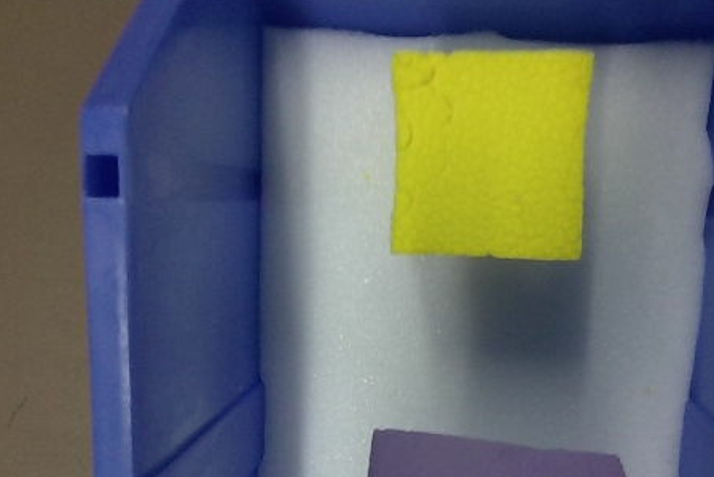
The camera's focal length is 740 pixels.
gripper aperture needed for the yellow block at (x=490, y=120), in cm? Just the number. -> 5.4
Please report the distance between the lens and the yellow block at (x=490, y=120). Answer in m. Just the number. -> 0.215
